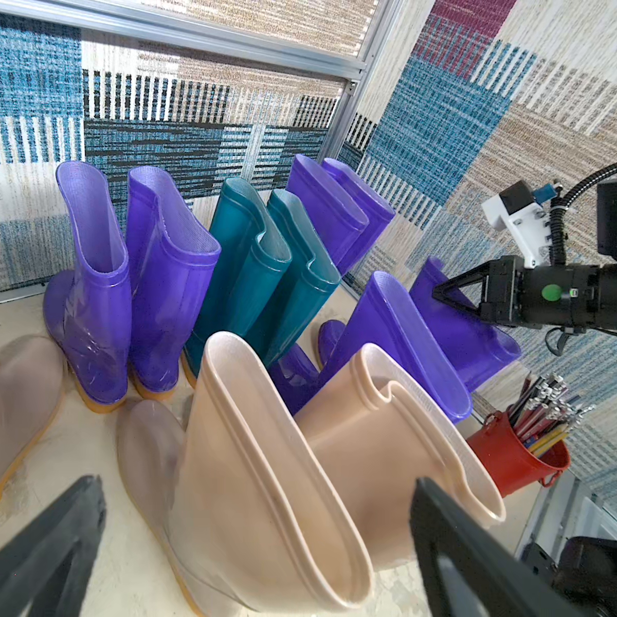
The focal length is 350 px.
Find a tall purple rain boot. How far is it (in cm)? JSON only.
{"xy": [88, 294], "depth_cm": 30.0}
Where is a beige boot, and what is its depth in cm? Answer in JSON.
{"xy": [232, 493], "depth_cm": 23.1}
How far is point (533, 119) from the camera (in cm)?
56.7
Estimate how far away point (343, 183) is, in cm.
59.9
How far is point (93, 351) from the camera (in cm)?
40.2
